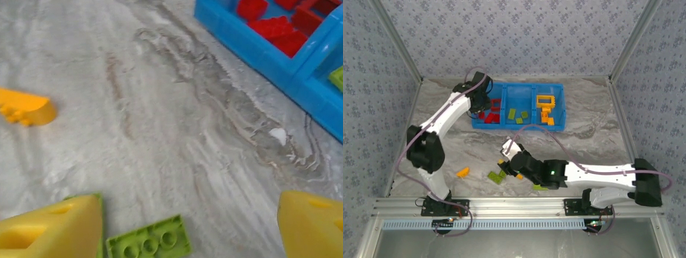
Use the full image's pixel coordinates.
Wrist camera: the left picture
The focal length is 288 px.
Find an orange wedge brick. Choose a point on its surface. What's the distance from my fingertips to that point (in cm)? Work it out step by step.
Where the fingertips would meet: at (188, 206), depth ~ 9.3 cm
Orange wedge brick: at (20, 107), depth ~ 27.6 cm
Ahead = object depth - fingertip depth = 27.6 - 9.3 = 18.3 cm
Right of the fingertips ~ -16.1 cm
Down from the fingertips ~ -2.6 cm
Straight-line distance = sqrt(ahead**2 + right**2 + down**2) = sqrt(18.3**2 + (-16.1)**2 + (-2.6)**2) = 24.5 cm
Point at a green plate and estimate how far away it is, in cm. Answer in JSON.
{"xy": [149, 245], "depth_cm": 23.5}
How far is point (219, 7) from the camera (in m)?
0.345
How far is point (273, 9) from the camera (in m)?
0.434
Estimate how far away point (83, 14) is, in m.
0.396
